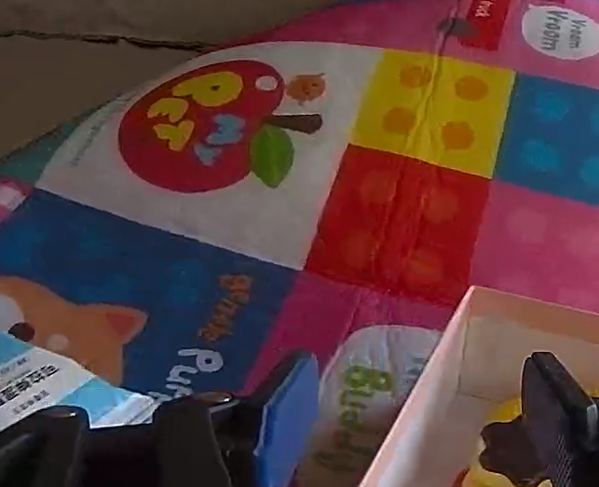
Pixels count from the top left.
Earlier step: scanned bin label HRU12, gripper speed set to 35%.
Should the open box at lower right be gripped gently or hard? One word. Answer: Gently
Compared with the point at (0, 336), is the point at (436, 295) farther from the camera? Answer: Yep
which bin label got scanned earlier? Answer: Bin label HRU12
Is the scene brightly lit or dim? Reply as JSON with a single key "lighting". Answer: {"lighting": "dim"}
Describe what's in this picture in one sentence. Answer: Dark gripper fingers reach over a colourful printed mat with a red apple design, with an open pale box holding something yellow at lower right and a blue and white packet at lower left.
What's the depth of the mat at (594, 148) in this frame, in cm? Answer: Approx. 44.3 cm
